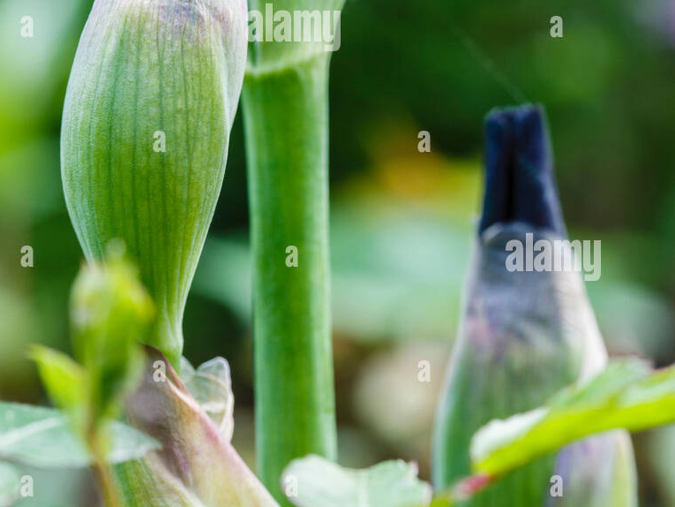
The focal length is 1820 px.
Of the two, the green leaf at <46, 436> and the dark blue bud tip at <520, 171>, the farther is the dark blue bud tip.
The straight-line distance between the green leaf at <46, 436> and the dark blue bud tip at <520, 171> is 0.07 m.
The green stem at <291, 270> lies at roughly 0.21 m from the camera.
